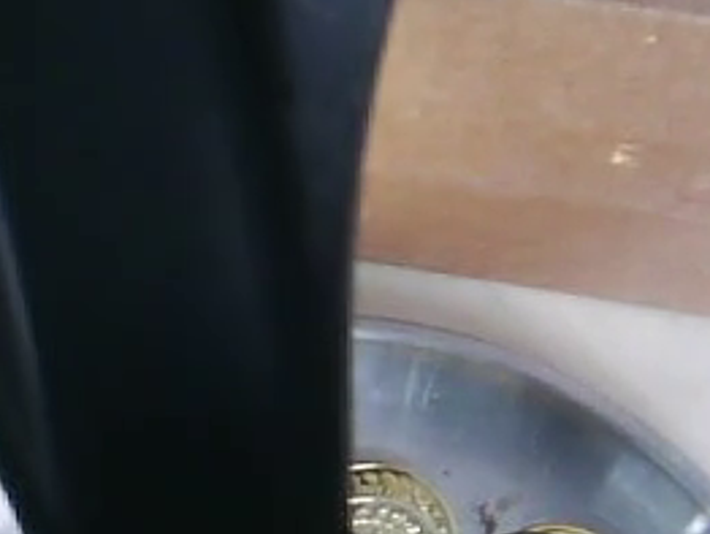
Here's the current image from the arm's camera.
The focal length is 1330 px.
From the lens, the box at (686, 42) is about 211 mm away.
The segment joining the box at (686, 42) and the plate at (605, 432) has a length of 97 mm.
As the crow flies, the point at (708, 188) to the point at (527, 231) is 39 mm.
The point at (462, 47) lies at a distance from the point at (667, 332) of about 110 mm.
